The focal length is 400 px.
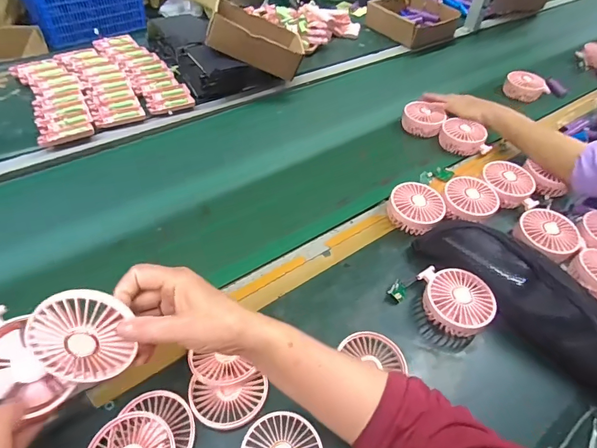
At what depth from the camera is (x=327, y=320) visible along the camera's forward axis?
1.750 ft

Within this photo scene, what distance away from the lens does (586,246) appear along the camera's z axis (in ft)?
1.969

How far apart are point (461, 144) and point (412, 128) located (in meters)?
0.111

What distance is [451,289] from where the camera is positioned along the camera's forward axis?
20.95 inches

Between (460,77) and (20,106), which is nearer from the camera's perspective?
(20,106)

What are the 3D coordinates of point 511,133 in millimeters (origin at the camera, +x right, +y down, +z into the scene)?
(419, -179, 778)

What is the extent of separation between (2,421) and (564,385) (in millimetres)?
614

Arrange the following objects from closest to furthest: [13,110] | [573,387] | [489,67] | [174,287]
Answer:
1. [174,287]
2. [573,387]
3. [13,110]
4. [489,67]

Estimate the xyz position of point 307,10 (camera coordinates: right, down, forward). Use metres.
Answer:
(0.026, -0.598, 1.104)

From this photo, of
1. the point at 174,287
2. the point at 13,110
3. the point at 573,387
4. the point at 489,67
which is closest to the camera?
the point at 174,287

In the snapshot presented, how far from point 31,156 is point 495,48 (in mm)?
1288

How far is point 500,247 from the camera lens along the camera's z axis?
0.555m

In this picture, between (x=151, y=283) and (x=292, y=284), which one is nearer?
(x=151, y=283)

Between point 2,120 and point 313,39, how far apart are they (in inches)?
29.39

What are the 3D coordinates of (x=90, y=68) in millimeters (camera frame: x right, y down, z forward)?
(-482, -360, 915)

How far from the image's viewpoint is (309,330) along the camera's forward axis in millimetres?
518

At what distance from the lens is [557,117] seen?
35.84 inches

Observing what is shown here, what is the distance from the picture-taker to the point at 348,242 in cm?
61.9

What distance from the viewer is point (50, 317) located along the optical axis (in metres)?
0.324

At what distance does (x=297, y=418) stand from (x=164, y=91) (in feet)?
2.377

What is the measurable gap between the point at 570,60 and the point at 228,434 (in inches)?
51.83

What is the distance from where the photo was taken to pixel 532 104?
103.4 cm

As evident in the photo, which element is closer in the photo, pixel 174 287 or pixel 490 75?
pixel 174 287
